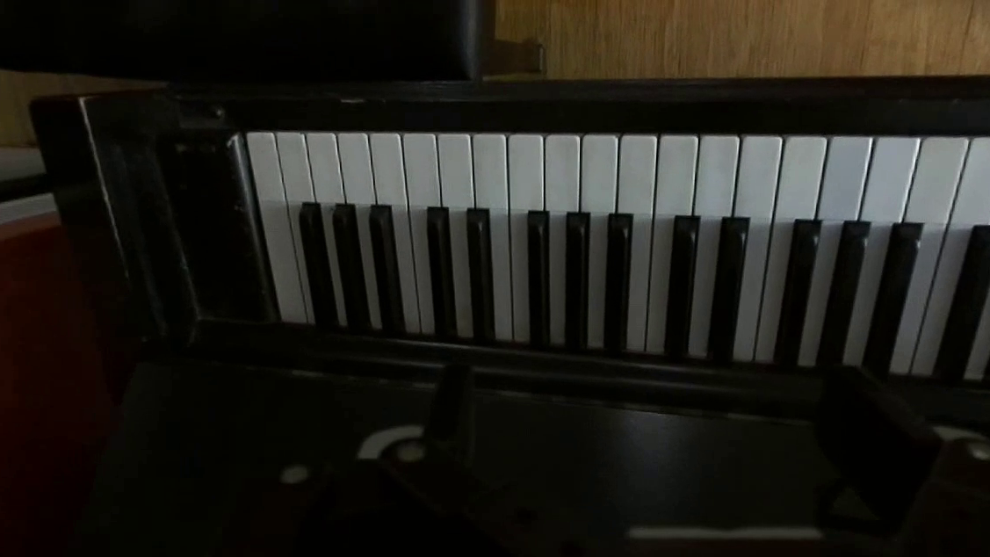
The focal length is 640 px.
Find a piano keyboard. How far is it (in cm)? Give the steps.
Position in the image: (792, 251)
Opposite edges: (661, 354), (663, 135)
Span in the image = √((663 - 661)² + (354 - 135)²) = 219 px
Physical span ≈ 14.4 cm
Distance from the camera = focal length · physical span / span in the image = 640 · 14.4 / 219 = 42.1 cm
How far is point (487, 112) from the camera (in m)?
0.421
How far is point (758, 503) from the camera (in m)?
0.385
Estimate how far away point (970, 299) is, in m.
0.374
